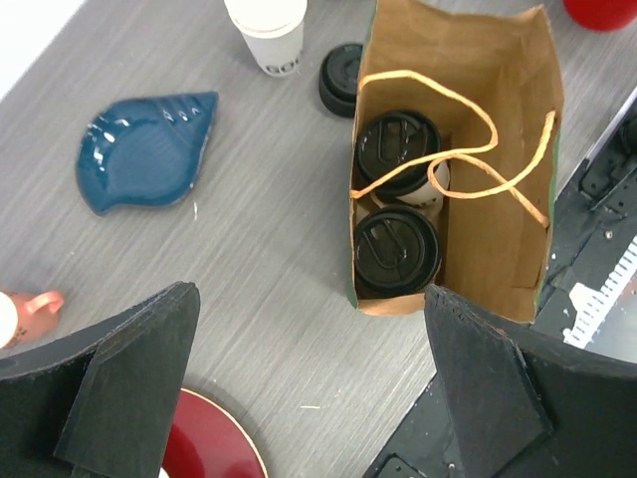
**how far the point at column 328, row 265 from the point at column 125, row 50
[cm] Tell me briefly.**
41.8 cm

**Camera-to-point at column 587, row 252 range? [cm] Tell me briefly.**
49.1 cm, roughly.

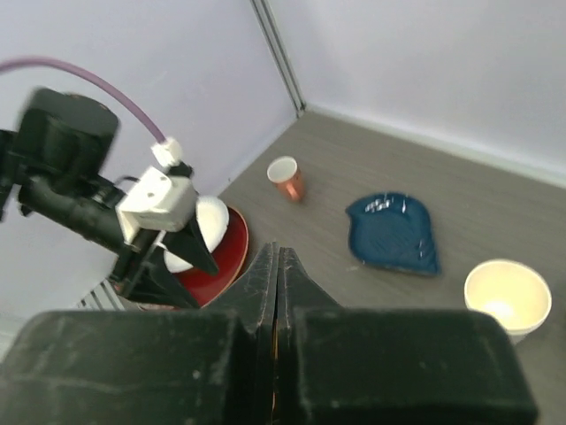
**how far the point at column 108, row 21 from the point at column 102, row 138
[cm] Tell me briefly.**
51.0 cm

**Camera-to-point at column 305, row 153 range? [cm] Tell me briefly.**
88.6 cm, roughly.

